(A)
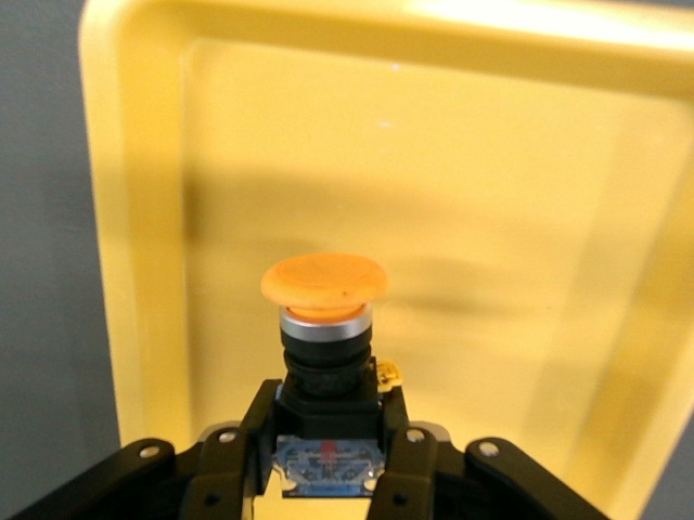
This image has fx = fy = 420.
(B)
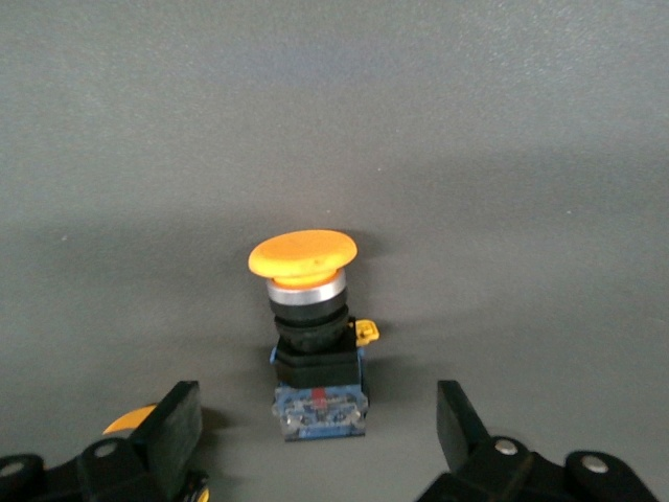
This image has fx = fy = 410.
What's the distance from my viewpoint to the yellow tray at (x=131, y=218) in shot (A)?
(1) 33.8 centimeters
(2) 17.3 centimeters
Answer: (2) 17.3 centimeters
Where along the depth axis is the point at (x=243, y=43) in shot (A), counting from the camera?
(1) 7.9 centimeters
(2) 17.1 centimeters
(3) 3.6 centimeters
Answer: (2) 17.1 centimeters
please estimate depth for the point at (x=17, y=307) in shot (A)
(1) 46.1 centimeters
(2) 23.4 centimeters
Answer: (2) 23.4 centimeters
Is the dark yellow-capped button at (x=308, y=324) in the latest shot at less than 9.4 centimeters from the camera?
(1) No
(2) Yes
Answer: (1) No
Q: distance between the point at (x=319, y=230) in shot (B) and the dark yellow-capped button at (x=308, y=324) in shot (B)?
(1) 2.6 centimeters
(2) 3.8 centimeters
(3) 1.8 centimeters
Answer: (2) 3.8 centimeters
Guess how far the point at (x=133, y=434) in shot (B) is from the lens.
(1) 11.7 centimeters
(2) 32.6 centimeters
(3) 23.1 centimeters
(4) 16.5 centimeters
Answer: (1) 11.7 centimeters
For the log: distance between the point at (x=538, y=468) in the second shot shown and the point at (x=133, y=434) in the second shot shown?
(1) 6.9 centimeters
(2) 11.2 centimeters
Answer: (2) 11.2 centimeters
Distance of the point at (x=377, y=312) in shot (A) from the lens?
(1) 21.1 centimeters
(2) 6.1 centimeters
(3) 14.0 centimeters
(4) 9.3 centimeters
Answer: (1) 21.1 centimeters
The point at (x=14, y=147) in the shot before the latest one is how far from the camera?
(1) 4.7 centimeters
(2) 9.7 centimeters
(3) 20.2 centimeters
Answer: (3) 20.2 centimeters
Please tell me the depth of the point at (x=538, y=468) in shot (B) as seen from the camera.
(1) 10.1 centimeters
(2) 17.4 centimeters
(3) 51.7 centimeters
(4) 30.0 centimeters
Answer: (1) 10.1 centimeters
